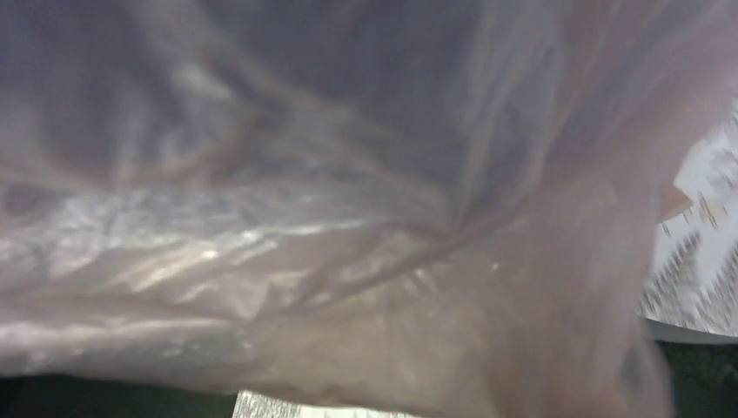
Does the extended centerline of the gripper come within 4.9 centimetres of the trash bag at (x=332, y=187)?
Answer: yes
